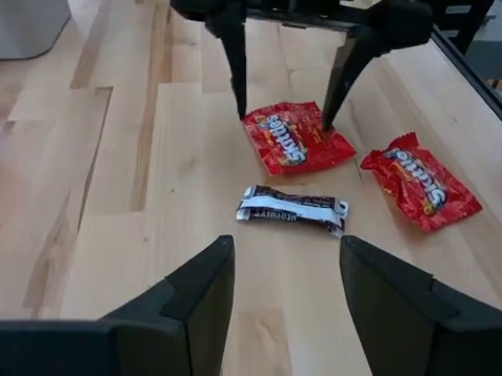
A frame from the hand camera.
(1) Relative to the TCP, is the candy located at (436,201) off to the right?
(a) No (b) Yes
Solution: b
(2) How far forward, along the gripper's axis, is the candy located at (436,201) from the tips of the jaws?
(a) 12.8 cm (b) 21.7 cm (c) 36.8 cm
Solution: a
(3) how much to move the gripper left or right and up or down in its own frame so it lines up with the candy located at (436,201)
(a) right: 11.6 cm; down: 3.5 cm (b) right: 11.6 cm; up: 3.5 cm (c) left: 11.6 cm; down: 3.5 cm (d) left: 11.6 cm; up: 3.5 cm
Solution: a
